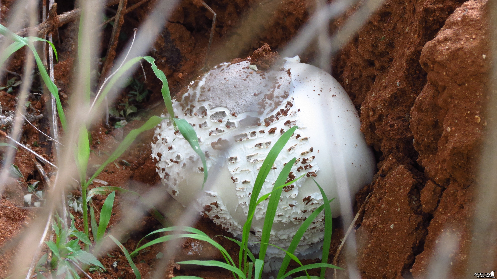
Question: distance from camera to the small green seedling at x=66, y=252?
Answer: 9.8 inches

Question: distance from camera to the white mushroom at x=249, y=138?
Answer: 11.6 inches

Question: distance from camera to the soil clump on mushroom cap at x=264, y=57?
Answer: 12.3 inches

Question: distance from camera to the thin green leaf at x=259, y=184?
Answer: 10.8 inches

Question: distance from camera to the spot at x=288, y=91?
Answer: 12.1 inches

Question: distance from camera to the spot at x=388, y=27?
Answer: 11.6 inches

